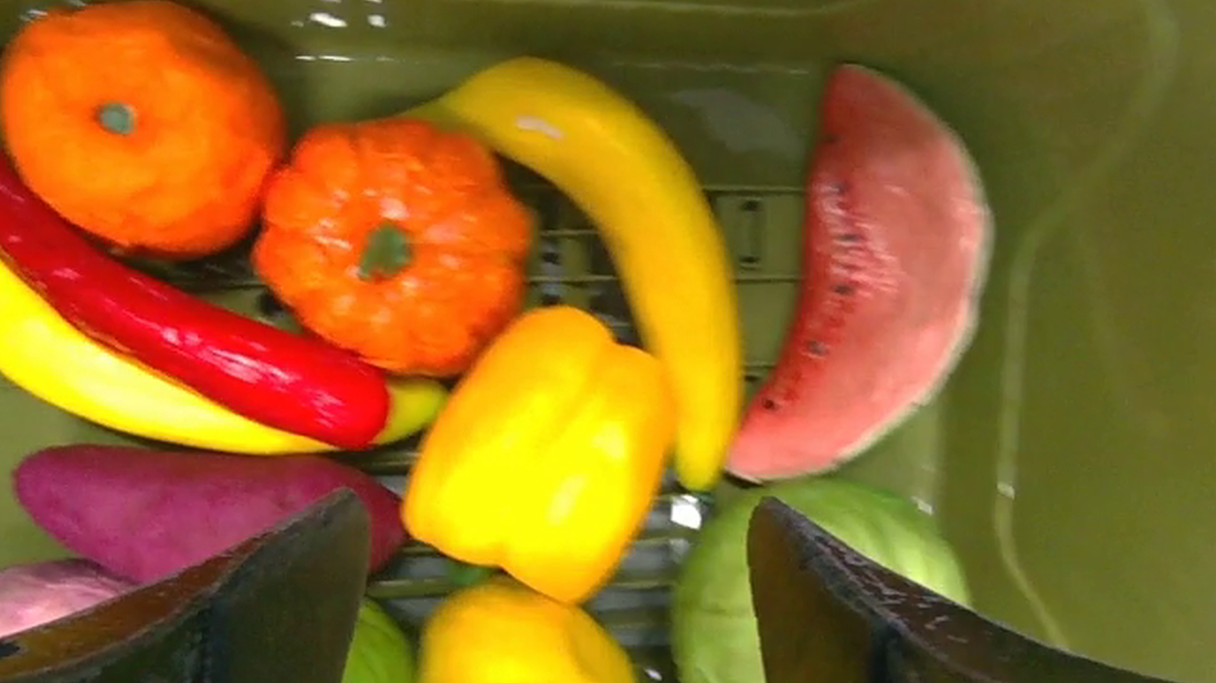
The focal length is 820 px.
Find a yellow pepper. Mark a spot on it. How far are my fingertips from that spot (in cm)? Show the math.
Where the fingertips would meet: at (554, 506), depth ≈ 14.9 cm
Yellow pepper: at (545, 451), depth ≈ 22.6 cm
Forward = object depth − fingertip depth = 22.6 − 14.9 = 7.7 cm
Right of the fingertips ≈ -0.6 cm
Down from the fingertips ≈ -0.6 cm
Straight-line distance = √(forward² + right² + down²) = √(7.7² + (-0.6)² + (-0.6)²) = 7.7 cm
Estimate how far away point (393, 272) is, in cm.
22.8
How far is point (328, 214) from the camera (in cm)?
22.5
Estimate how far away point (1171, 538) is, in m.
0.22
